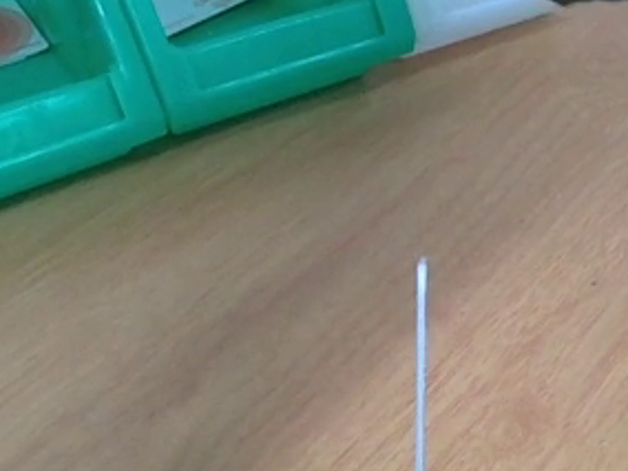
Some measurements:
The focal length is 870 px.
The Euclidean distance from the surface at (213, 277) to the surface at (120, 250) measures 3.9 centimetres.
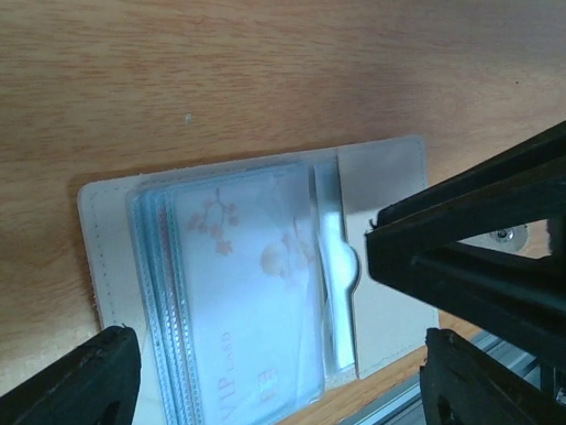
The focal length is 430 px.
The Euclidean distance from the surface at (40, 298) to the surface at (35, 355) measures 1.6 centimetres.
